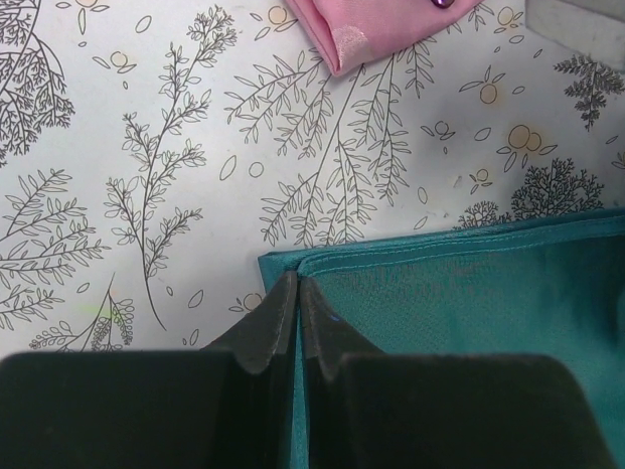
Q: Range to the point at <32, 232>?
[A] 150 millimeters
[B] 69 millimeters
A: [A]
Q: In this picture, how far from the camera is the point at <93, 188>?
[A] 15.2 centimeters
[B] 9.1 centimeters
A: [A]
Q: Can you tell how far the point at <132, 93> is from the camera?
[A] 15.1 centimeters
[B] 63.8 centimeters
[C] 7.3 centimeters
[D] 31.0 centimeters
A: [A]
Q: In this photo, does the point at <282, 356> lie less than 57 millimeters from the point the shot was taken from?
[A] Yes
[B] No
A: [B]
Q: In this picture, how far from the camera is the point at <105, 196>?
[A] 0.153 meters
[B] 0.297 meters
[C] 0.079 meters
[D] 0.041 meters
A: [A]
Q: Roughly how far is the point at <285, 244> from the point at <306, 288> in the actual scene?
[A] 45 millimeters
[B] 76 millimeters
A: [A]
